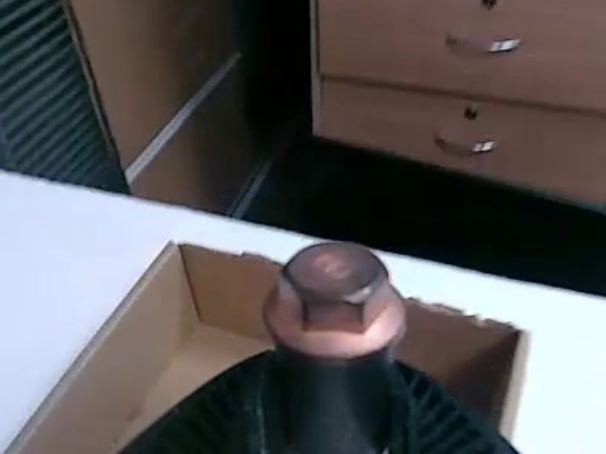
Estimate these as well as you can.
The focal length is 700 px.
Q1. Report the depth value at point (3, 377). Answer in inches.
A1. 11.8 inches

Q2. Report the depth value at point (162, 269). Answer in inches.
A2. 12.1 inches

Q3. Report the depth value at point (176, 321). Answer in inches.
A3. 12.6 inches

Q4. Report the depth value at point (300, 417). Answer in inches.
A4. 4.8 inches

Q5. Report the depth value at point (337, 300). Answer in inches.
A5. 4.3 inches

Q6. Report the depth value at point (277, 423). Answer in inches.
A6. 4.9 inches

